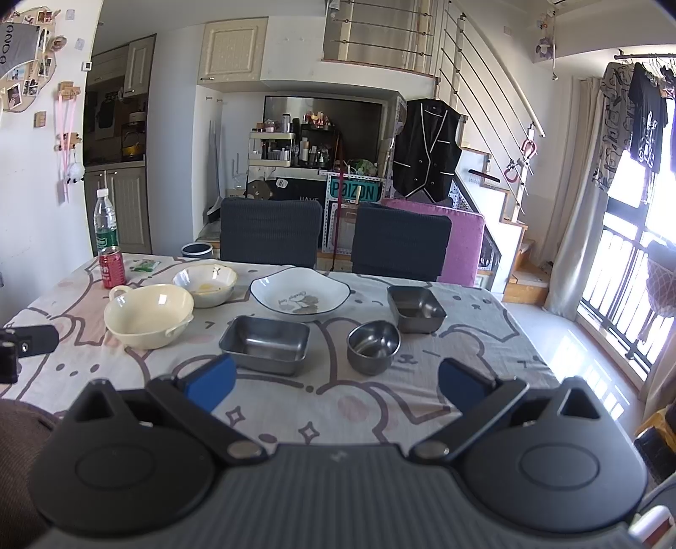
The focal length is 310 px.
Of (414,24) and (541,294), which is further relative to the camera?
(541,294)

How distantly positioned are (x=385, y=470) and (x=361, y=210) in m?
1.22

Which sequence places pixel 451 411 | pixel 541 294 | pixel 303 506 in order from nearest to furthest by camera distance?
1. pixel 303 506
2. pixel 451 411
3. pixel 541 294

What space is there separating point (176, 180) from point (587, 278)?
360.1cm

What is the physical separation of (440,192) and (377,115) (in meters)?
0.90

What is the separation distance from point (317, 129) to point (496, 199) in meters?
1.46

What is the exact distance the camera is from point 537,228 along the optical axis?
2692 mm

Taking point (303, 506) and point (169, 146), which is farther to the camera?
point (169, 146)

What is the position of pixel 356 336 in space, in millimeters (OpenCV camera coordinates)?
(32, 84, 530)

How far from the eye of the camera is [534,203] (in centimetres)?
258.9

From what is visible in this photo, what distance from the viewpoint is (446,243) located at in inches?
47.79

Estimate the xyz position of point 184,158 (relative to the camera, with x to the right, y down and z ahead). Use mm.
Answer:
(-1149, -963, 2025)

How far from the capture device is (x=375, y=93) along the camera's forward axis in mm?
2003

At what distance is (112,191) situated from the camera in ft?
6.99

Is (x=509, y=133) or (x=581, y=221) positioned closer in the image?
(x=509, y=133)

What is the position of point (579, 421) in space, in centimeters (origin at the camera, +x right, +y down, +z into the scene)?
(5.9, 3.3, 5.4)

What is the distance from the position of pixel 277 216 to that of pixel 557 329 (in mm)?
2411

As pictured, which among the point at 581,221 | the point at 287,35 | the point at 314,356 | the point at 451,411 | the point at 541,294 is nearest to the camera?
the point at 451,411

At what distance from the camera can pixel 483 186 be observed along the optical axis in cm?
209.6

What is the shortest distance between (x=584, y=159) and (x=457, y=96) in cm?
150.9

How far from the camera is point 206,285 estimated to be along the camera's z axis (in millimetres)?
697

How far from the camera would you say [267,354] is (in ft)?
1.69

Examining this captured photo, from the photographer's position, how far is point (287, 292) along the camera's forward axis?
0.72m
